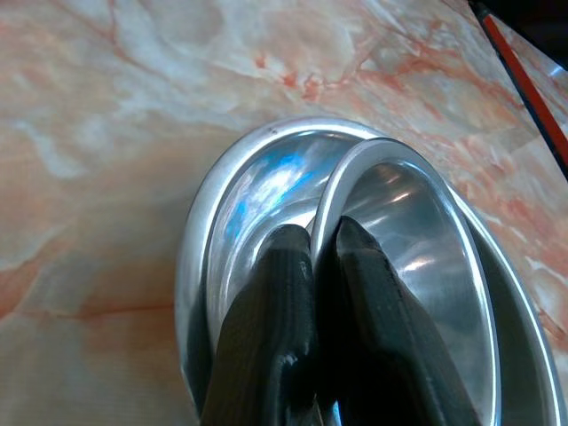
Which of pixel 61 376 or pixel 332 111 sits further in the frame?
pixel 332 111

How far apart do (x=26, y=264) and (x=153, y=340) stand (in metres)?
0.05

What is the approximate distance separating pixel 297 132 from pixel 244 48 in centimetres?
12.7

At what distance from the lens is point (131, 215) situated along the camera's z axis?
0.14 metres

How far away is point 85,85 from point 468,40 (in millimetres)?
582

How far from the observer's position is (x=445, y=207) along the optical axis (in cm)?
16.1

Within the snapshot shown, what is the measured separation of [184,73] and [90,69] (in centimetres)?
4.9

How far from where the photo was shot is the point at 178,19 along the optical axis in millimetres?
224

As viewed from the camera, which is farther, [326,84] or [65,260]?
[326,84]

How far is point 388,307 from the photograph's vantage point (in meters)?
0.06

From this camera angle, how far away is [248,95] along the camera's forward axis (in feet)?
0.72

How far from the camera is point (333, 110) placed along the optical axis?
0.841ft

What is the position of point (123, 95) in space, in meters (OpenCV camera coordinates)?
(-0.080, -0.058, 0.175)

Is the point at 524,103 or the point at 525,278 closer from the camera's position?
the point at 525,278

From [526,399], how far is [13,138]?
9.22 inches

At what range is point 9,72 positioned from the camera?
5.97 inches

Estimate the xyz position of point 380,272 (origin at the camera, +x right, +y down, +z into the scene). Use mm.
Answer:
(18, 11, 69)

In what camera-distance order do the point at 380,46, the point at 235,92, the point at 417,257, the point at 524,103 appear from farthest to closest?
the point at 524,103, the point at 380,46, the point at 235,92, the point at 417,257

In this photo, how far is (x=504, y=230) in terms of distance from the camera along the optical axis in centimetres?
29.8

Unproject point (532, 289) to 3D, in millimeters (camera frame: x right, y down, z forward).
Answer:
(187, 58, 271)

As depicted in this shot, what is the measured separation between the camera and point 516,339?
0.16 meters

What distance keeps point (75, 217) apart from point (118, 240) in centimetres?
1.7

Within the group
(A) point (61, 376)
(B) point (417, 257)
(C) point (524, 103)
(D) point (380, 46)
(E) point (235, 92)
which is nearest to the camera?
(A) point (61, 376)
